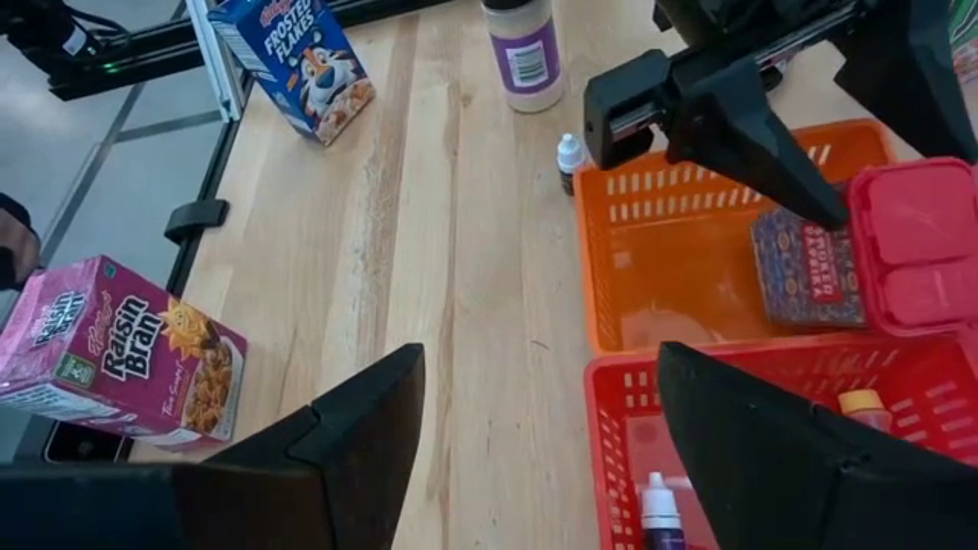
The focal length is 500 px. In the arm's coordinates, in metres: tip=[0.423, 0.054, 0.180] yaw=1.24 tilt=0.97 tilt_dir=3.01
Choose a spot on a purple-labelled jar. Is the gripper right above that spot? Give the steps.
Purple-labelled jar: pixel (523, 54)
Spot straight below the gripper: (599, 475)
Gap right in the picture ~ -0.019 m
Gap up in the picture ~ 0.280 m
Picture right, in the arm's axes = (cos(yaw), sin(yaw)) = (cos(1.24), sin(1.24)) = (0.325, 0.946)
Picture up, in the arm's axes = (-sin(yaw), cos(yaw)) = (-0.946, 0.325)
Move = gap right * picture right + gap up * picture up = -0.019 * (0.325, 0.946) + 0.280 * (-0.946, 0.325) = (-0.271, 0.073) m
Target = tip + move = (0.423, 0.054) + (-0.271, 0.073) = (0.152, 0.127) m
Distance to move = sqrt((-0.271)**2 + 0.073**2) = 0.281 m
Lined up (within 0.02 m)? 0.281 >= 0.02, so no
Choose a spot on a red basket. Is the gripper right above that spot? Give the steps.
Red basket: pixel (650, 443)
Spot straight below the gripper: (599, 475)
Gap right in the picture ~ 0.023 m
Gap up in the picture ~ 0.026 m
Picture right, in the arm's axes = (cos(yaw), sin(yaw)) = (cos(1.24), sin(1.24)) = (0.325, 0.946)
Picture up, in the arm's axes = (-sin(yaw), cos(yaw)) = (-0.946, 0.325)
Move = gap right * picture right + gap up * picture up = 0.023 * (0.325, 0.946) + 0.026 * (-0.946, 0.325) = (-0.017, 0.030) m
Target = tip + move = (0.423, 0.054) + (-0.017, 0.030) = (0.406, 0.084) m
Distance to move = sqrt((-0.017)**2 + 0.030**2) = 0.034 m
Lined up (within 0.02 m)? 0.034 >= 0.02, so no
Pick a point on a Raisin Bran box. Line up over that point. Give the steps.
Raisin Bran box: pixel (115, 359)
Spot straight below the gripper: (599, 475)
Gap right in the picture ~ -0.233 m
Gap up in the picture ~ 0.059 m
Picture right, in the arm's axes = (cos(yaw), sin(yaw)) = (cos(1.24), sin(1.24)) = (0.325, 0.946)
Picture up, in the arm's axes = (-sin(yaw), cos(yaw)) = (-0.946, 0.325)
Move = gap right * picture right + gap up * picture up = -0.233 * (0.325, 0.946) + 0.059 * (-0.946, 0.325) = (-0.132, -0.201) m
Target = tip + move = (0.423, 0.054) + (-0.132, -0.201) = (0.291, -0.147) m
Distance to move = sqrt((-0.132)**2 + (-0.201)**2) = 0.240 m
Already lined up (within 0.02 m)? 0.240 >= 0.02, so no
